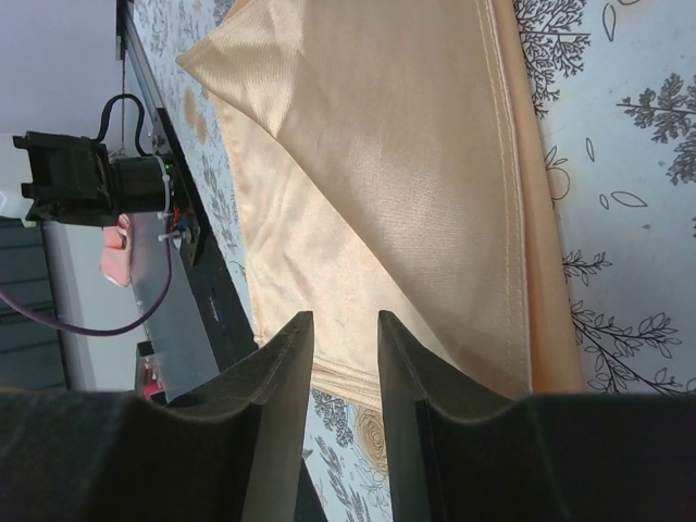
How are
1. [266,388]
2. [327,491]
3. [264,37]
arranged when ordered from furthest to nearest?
[327,491]
[264,37]
[266,388]

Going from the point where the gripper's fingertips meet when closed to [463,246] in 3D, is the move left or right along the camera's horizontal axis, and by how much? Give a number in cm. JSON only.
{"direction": "right", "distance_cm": 4.4}

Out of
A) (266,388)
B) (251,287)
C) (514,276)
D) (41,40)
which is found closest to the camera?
(266,388)

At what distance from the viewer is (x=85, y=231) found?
2426 mm

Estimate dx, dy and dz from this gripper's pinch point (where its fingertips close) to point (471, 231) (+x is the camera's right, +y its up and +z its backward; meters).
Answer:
(0.046, 0.032, -0.004)

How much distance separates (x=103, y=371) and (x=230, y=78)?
2.262 meters

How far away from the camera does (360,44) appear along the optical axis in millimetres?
193

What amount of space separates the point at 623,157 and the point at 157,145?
1.742ft

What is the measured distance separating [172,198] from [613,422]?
0.503 meters

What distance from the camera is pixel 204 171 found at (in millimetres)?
409

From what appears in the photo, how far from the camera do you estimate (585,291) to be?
130 millimetres

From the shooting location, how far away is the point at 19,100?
642 mm

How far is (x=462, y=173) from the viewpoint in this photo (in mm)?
154

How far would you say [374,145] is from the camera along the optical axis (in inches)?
7.58

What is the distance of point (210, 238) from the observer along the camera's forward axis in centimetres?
43.3

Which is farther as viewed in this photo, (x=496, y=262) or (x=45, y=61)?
(x=45, y=61)

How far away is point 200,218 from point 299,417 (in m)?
0.371

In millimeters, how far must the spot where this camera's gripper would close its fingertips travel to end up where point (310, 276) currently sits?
117

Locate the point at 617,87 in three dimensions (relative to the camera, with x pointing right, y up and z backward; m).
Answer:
(0.073, 0.048, -0.115)

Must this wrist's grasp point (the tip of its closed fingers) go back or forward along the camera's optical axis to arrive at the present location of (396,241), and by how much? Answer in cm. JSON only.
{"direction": "forward", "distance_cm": 3.8}

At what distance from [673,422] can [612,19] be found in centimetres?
12.2

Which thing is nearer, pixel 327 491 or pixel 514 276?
pixel 514 276

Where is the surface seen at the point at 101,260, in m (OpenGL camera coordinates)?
(-0.555, 0.012, -0.954)

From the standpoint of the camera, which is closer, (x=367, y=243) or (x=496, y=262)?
(x=496, y=262)

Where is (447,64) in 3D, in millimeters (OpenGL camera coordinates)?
(36, 72, -153)

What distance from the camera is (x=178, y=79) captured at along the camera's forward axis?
1.429 feet

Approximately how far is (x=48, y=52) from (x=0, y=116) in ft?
0.445
